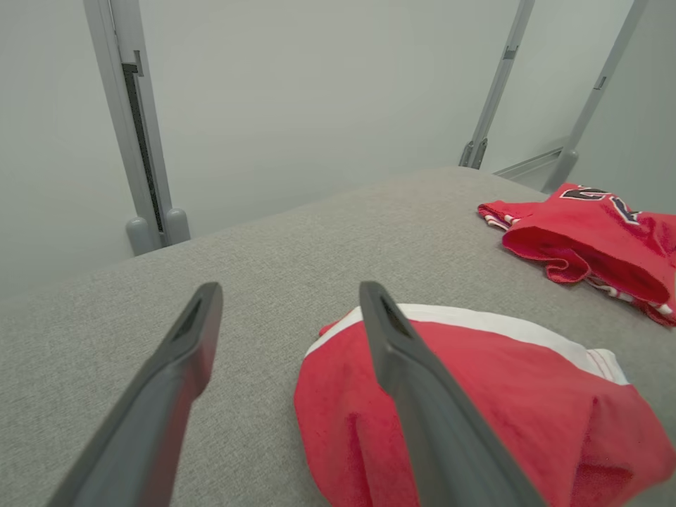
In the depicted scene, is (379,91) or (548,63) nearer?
(379,91)

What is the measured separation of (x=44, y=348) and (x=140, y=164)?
428 mm

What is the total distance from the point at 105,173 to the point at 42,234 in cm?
14.2

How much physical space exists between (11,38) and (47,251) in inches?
12.23

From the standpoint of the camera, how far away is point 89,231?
555mm

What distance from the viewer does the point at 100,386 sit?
201mm

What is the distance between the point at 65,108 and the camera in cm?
45.2

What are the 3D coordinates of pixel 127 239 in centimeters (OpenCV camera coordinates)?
(-39.4, -2.8, 60.8)

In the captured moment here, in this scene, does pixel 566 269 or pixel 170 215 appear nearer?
pixel 566 269

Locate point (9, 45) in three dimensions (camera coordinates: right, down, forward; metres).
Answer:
(-0.406, -0.262, 0.381)

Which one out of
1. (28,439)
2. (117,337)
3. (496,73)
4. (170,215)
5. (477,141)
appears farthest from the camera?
(477,141)

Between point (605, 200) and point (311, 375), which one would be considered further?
point (605, 200)

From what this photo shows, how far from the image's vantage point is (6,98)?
1.319 feet

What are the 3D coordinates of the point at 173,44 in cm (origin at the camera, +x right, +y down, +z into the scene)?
(-24.7, -31.6, 50.4)

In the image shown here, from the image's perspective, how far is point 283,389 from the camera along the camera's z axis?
0.217 metres

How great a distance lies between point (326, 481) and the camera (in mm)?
152

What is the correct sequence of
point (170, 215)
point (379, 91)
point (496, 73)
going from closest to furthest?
point (170, 215), point (379, 91), point (496, 73)

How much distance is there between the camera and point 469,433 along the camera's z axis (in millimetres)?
62

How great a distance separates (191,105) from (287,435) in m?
0.558

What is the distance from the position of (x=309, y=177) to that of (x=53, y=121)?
0.505 meters

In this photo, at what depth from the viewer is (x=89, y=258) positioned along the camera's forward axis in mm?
576

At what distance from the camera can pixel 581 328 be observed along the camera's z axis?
304 mm

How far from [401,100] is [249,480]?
2.942 feet
